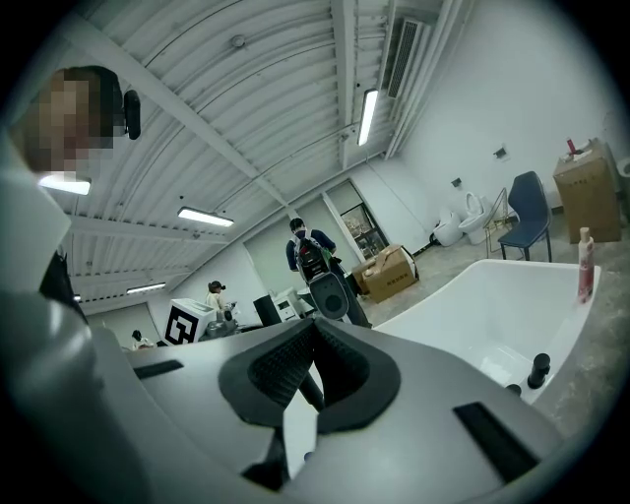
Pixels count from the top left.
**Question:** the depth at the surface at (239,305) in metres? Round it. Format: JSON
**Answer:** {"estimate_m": 3.6}

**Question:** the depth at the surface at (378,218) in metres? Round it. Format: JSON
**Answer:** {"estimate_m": 3.4}

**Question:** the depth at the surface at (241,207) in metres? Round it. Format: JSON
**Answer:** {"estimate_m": 2.9}

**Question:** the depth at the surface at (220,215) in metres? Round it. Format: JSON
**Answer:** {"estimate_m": 2.7}

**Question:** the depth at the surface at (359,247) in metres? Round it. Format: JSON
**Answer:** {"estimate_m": 3.5}

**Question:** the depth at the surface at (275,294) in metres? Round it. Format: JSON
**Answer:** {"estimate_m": 3.6}

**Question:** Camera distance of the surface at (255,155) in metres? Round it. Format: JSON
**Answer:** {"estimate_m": 1.9}

